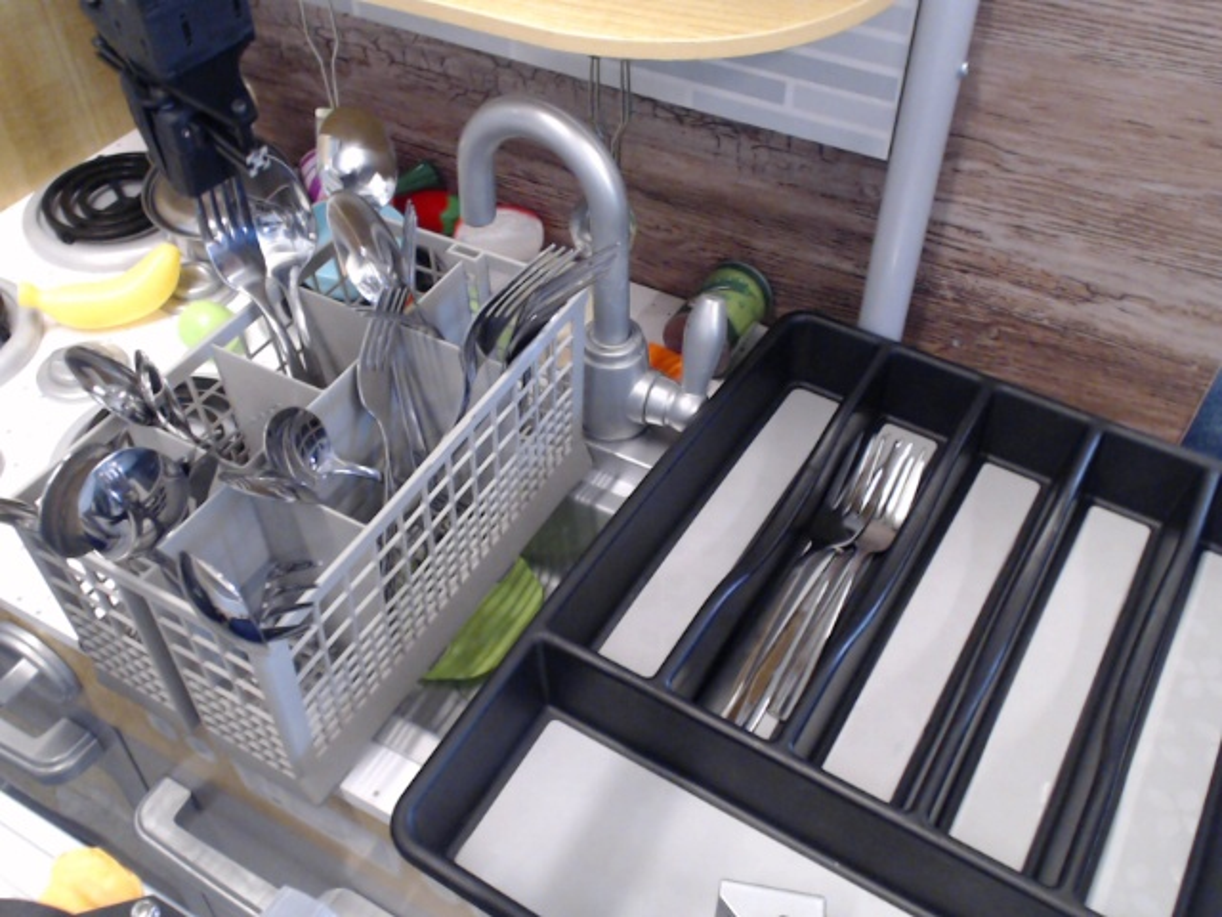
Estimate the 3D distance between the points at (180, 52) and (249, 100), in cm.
3.2
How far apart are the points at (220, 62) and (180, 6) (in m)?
0.028
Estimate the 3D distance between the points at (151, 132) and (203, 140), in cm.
2.9
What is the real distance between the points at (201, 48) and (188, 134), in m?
0.034
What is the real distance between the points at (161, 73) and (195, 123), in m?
0.024
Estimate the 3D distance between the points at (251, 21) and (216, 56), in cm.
2.0
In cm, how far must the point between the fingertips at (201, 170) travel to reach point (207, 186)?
1.2
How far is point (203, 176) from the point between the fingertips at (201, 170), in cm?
1.5
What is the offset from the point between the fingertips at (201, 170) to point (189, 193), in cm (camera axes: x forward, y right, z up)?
-1.0, -0.2, -1.2
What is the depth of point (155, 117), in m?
0.488
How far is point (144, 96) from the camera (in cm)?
47.7
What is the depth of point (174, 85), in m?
0.454
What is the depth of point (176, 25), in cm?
44.2
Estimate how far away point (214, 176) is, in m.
0.510
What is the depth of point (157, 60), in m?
0.447
